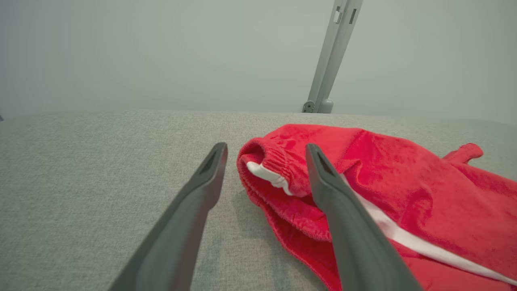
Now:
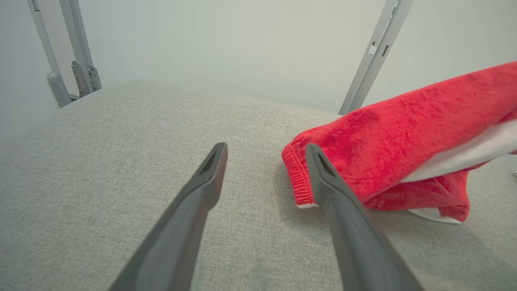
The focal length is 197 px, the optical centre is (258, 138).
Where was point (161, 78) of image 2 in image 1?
[75, 92]
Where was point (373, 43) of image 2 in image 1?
[338, 9]
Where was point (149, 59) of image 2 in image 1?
[51, 71]
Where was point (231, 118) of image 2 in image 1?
[140, 177]
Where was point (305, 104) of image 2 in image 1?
[268, 95]
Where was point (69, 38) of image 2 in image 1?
out of view
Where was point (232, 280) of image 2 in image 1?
out of view
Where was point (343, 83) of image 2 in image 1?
[308, 64]
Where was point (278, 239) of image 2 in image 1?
out of view
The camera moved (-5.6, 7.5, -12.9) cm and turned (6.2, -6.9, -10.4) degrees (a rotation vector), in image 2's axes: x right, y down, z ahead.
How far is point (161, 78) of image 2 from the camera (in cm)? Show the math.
In image 1: (75, 92)
Lens distortion: too large to triangulate
Estimated depth ≈ 74.5 cm
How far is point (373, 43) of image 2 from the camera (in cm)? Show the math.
In image 1: (338, 9)
Lens distortion: small
With the camera's turn undone = (338, 9) rotated by (-6.2, 6.9, 10.4) degrees = (382, 49)
Shift in x = 382 − 373 = 9 px, too small to triangulate
Estimated depth ≈ 60.8 cm
